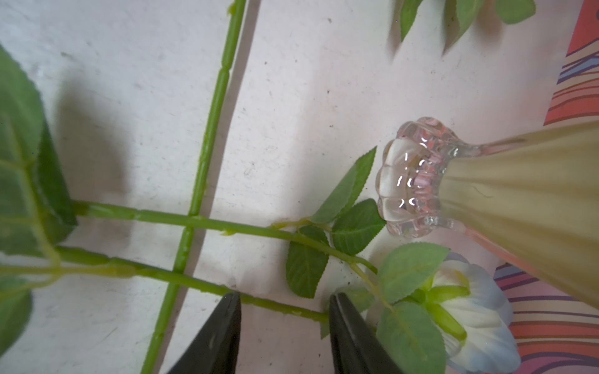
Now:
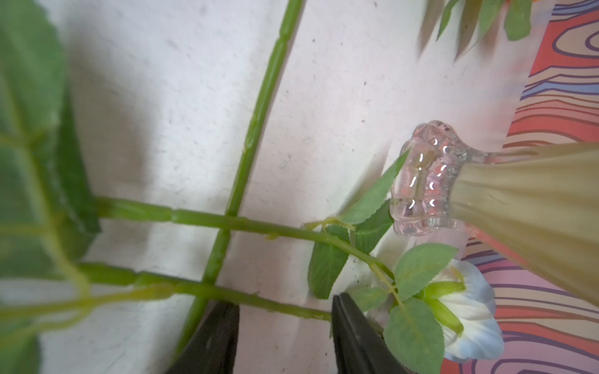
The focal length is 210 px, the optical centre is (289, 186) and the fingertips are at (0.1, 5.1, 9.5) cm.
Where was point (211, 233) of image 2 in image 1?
[179, 230]
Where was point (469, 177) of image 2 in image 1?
[454, 173]
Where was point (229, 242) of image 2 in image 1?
[198, 238]
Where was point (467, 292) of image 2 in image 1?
[473, 297]
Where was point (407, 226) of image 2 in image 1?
[401, 226]
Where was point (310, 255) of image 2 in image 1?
[286, 254]
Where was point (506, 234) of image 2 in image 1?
[497, 231]
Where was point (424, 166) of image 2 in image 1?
[412, 165]
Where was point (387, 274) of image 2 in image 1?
[374, 274]
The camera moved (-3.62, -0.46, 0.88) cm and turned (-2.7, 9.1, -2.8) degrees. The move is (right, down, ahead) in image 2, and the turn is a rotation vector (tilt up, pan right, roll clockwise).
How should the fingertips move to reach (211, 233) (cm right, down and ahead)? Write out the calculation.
In image 1: (179, 230)
Lens distortion: small
Corrected for the turn = (179, 230) rotated by (2.7, -9.1, 2.8) degrees = (131, 217)
Shift in x = 131 - 211 = -80 px
Pixels from centre = 131 - 289 = -158 px
Depth = (focal length * move right - pixels from centre * move ahead) / shift = (210 * (-3.62) - (-158) * 0.88) / (-80) = (-760.2 - (-139.04)) / (-80) = -621.16 / (-80) = 7.8 cm
Right of the camera = (x - centre x) * depth / focal length = (211 - 289) * 7.8 / 210 = -2.9 cm
Down from the camera = (y - centre y) * depth / focal length = (233 - 186) * 7.8 / 210 = 1.7 cm
Offset = (right, down, depth) - fingertips = (-2.9, 1.7, 7.8) - (0.1, 5.1, 9.5) = (-3.0, -3.4, -1.7) cm
Between the fingers? no
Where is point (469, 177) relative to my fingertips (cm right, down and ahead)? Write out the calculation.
In image 1: (454, 173)
Lens distortion: small
Corrected for the turn = (454, 173) rotated by (2.7, -9.1, 2.8) degrees = (407, 171)
Shift in x = 407 - 469 = -62 px
Pixels from centre = 407 - 289 = 118 px
Depth = (focal length * move right - pixels from centre * move ahead) / shift = (210 * (-3.62) - 118 * 0.88) / (-62) = (-760.2 - 103.84) / (-62) = -864.04 / (-62) = 13.9 cm
Right of the camera = (x - centre x) * depth / focal length = (469 - 289) * 13.9 / 210 = 11.9 cm
Down from the camera = (y - centre y) * depth / focal length = (177 - 186) * 13.9 / 210 = -0.6 cm
Offset = (right, down, depth) - fingertips = (11.9, -0.6, 13.9) - (0.1, 5.1, 9.5) = (11.8, -5.7, 4.4) cm
Between the fingers? no
